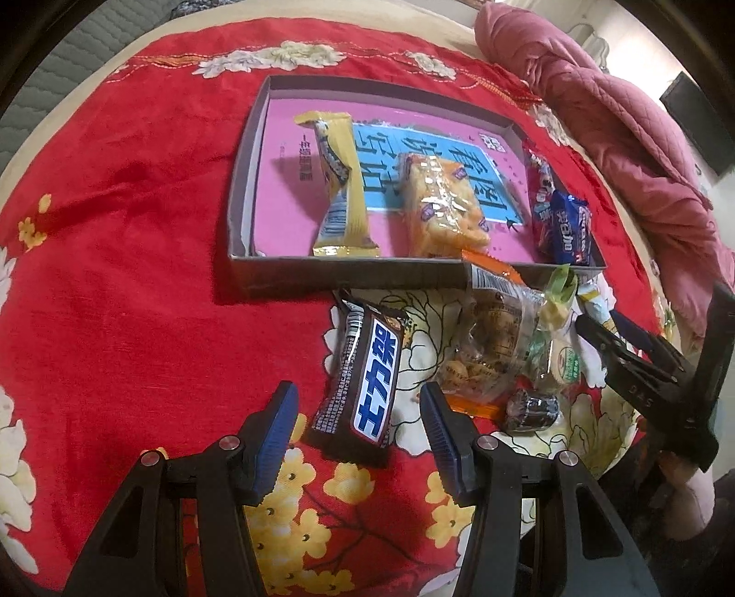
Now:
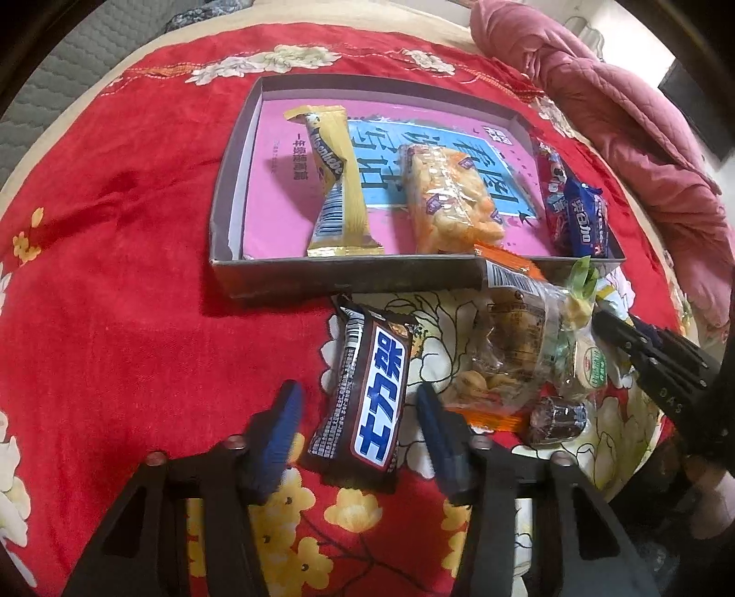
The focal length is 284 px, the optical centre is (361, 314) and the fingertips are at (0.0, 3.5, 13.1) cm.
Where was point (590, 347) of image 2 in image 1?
[565, 346]
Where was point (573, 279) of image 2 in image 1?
[552, 284]
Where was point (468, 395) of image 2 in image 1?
[451, 381]
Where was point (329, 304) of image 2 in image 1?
[331, 296]
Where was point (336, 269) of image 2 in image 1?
[339, 267]
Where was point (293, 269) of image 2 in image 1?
[302, 266]
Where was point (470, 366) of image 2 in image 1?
[454, 356]
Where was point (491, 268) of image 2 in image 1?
[475, 272]
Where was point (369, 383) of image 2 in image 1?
[367, 367]
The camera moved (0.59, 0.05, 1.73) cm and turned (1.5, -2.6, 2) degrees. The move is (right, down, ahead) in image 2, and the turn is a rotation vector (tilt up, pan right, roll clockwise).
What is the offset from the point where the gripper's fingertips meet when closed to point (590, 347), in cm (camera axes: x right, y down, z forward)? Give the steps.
Same point in image 1: (565, 346)
Lens distortion: too large to triangulate
Depth by eye: about 13.6 cm
Right of the camera: about 14.6 cm
Down from the camera: about 2.1 cm
From the fingertips = (right, down, depth) - fingertips = (14.6, 2.1, 13.6) - (0.0, 3.5, 13.1) = (14.6, -1.4, 0.5) cm
Between the fingers? no
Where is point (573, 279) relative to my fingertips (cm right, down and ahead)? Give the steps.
Same point in image 1: (552, 284)
Lens distortion: too large to triangulate
Depth by eye: about 14.6 cm
Right of the camera: about 13.7 cm
Down from the camera: about -2.3 cm
From the fingertips = (right, down, depth) - fingertips = (13.7, -2.3, 14.6) - (0.0, 3.5, 13.1) = (13.7, -5.8, 1.5) cm
Between the fingers? no
